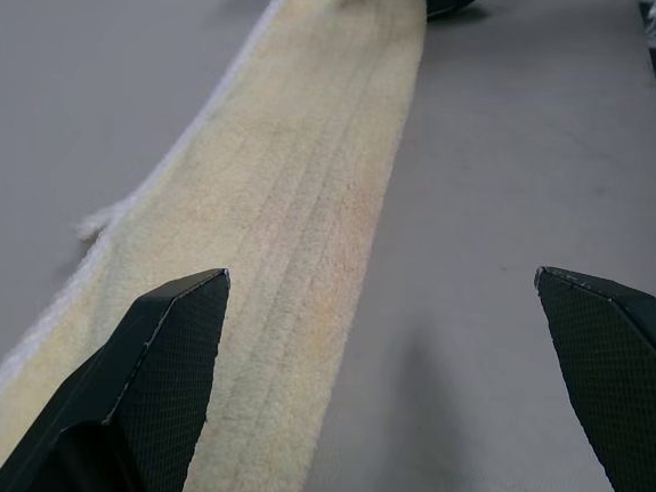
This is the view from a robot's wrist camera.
lens-to-point at (577,161) distance = 19.4 cm
the towel near (309,199) distance from viewpoint = 19.4 cm
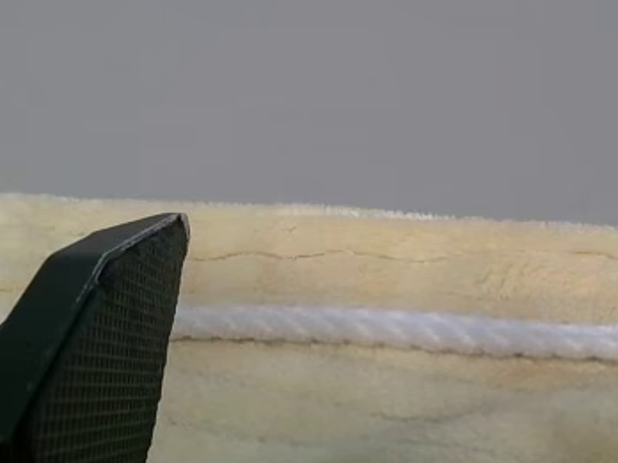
lens-to-hem near (421,329) distance = 16.1 cm
the point at (578,102) distance from viewpoint = 23.5 cm
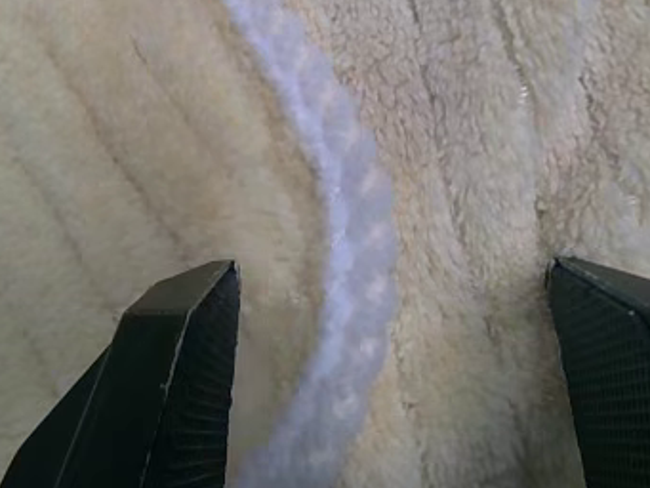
lens-to-whitish hem near (326,161) distance = 10.5 cm
the point at (56,439) distance from viewpoint = 6.8 cm
